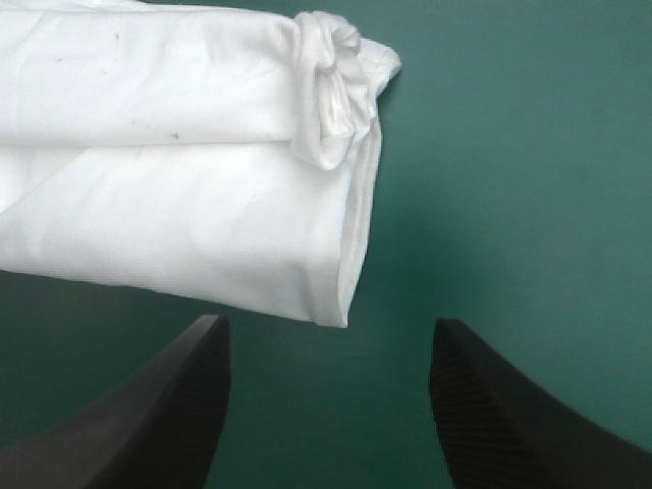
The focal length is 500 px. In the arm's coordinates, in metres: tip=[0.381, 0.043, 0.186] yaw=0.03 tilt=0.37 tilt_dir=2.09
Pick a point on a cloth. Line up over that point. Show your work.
Cloth: at (132, 97)
Spot straight below the gripper: (368, 286)
Error right in the image ≈ -0.092 m
Error up in the image ≈ 0.077 m
Image right, in the arm's axes = (cos(yaw), sin(yaw)) = (cos(0.03), sin(0.03)) = (1.000, 0.030)
Image up, in the arm's axes = (-sin(yaw), cos(yaw)) = (-0.030, 1.000)
Move = error right · image right + error up · image up = -0.092 · (1.000, 0.030) + 0.077 · (-0.030, 1.000) = (-0.094, 0.074) m
Target = tip + move = (0.381, 0.043) + (-0.094, 0.074) = (0.287, 0.117) m
Length of the move = √((-0.094)² + 0.074²) = 0.120 m
Already lined up (within 0.02 m)? 0.120 ≥ 0.02, so no
